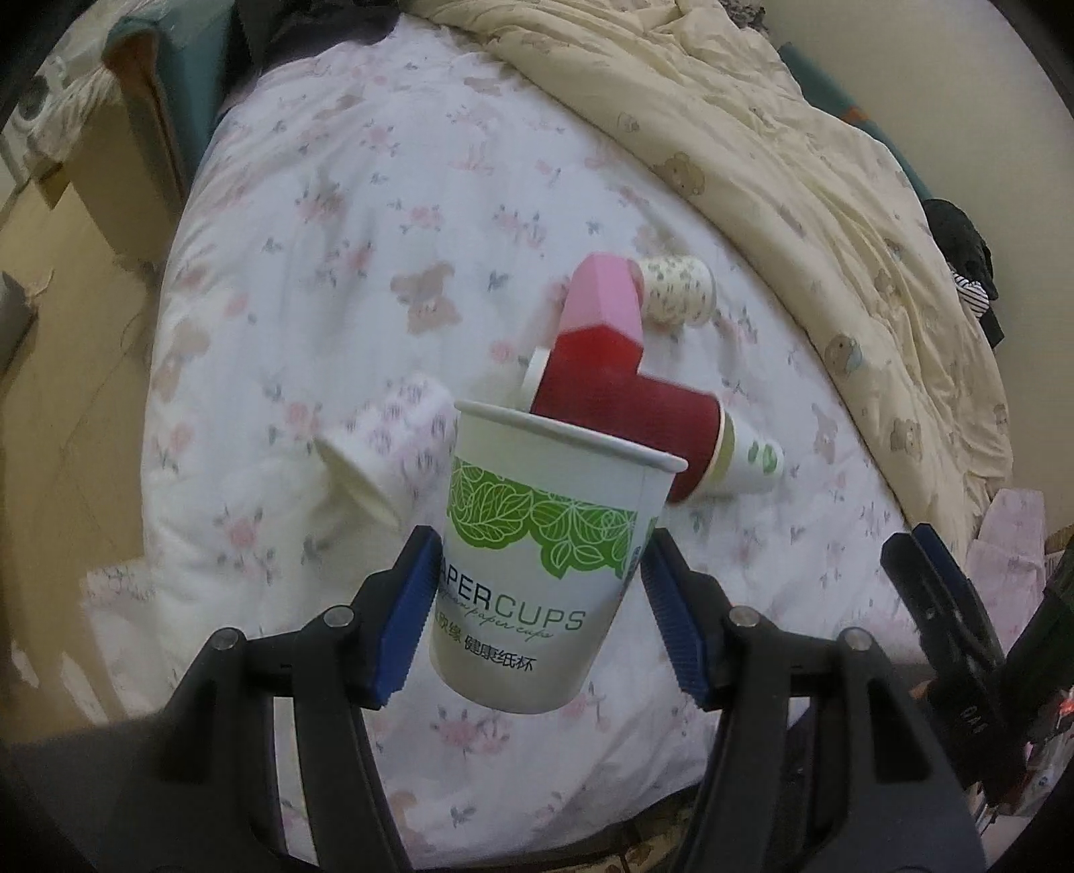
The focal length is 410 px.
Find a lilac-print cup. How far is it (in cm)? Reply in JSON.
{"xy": [389, 456], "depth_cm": 19.4}
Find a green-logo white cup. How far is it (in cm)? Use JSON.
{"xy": [554, 508], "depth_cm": 9.1}
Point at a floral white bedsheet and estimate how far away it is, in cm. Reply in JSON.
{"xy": [397, 207], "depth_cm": 30.6}
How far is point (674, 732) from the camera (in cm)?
23.9
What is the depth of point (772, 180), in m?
0.416
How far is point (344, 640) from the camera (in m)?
0.067
